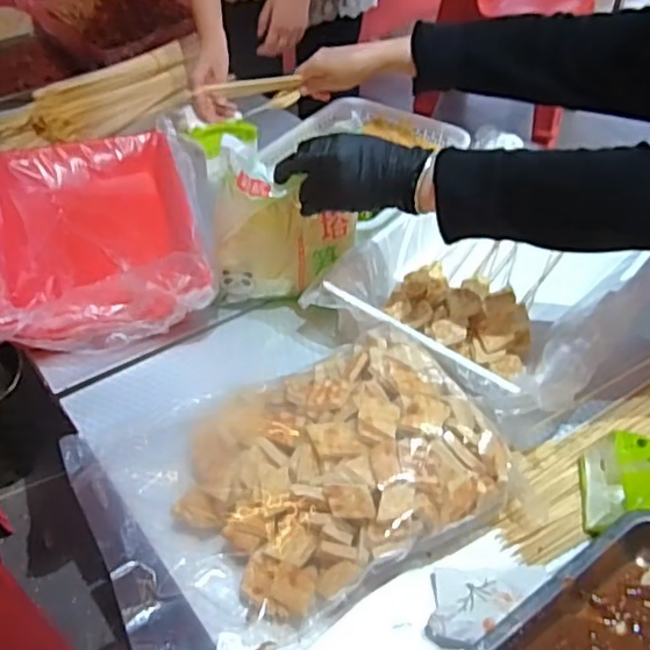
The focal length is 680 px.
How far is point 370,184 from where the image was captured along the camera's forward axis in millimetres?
683

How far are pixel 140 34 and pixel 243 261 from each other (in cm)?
82.7

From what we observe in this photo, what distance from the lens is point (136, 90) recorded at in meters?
1.191

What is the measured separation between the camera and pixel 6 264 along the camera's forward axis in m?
0.822

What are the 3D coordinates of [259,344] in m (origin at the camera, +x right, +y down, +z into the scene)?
(-0.084, 0.027, 0.806)

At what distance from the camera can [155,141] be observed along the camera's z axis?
1021 mm

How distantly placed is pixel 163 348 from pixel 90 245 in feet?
0.680

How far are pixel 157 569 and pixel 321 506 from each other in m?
0.148

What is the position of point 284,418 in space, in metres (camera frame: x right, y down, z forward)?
(-0.042, 0.087, 0.614)

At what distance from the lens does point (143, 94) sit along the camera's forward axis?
47.05 inches

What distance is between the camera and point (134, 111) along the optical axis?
1176 millimetres

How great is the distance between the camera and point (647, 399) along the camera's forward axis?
2.457ft

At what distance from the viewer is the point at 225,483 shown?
589 millimetres

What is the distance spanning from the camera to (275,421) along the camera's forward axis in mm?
613

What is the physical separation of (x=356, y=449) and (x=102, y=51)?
107.9 centimetres

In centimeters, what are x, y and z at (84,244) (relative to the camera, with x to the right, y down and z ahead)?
(-32.9, -10.4, 89.4)
